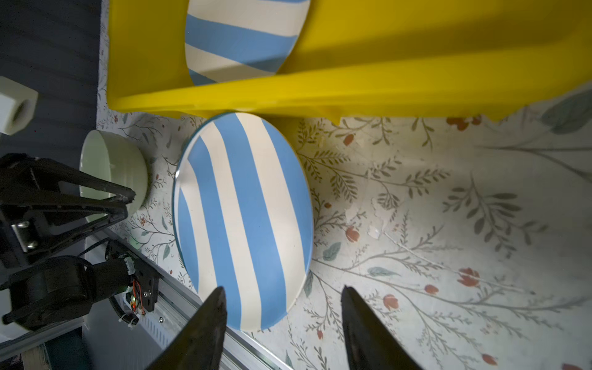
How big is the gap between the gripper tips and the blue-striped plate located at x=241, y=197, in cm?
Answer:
13.1
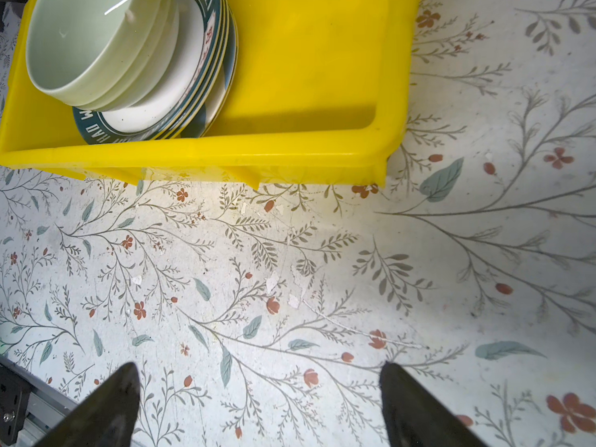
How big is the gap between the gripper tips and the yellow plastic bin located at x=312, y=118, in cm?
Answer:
19.3
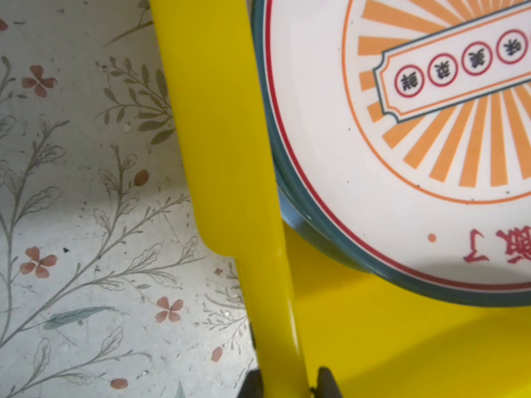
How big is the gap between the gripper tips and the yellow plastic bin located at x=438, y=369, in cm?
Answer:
6.4
